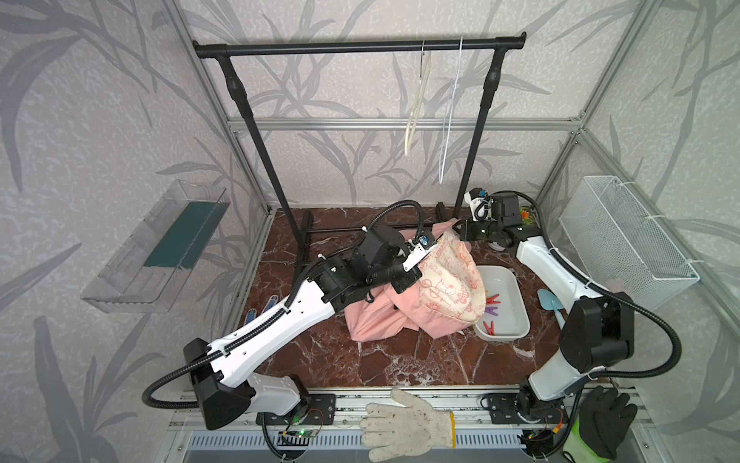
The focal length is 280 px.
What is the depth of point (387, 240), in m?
0.49
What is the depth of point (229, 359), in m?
0.40
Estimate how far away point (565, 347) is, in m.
0.50
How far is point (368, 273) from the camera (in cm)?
49.6
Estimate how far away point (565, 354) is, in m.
0.50
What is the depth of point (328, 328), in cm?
89.5
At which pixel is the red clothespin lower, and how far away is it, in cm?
(489, 330), 87.9 cm
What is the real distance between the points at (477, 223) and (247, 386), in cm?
63.8
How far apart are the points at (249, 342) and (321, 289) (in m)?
0.12
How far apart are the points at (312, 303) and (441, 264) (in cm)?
43.2
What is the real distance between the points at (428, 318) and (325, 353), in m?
0.35
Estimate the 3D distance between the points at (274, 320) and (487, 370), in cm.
65.4
